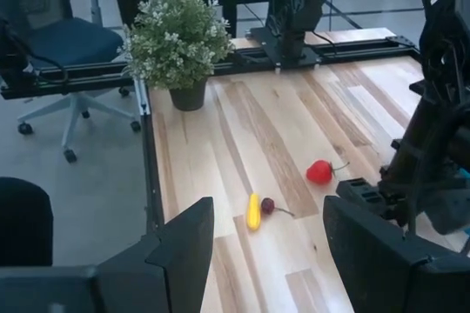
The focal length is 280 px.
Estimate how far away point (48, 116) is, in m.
1.824
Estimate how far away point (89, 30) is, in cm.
149.0
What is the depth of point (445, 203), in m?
0.303
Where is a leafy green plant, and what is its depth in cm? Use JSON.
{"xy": [177, 42], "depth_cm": 42.9}
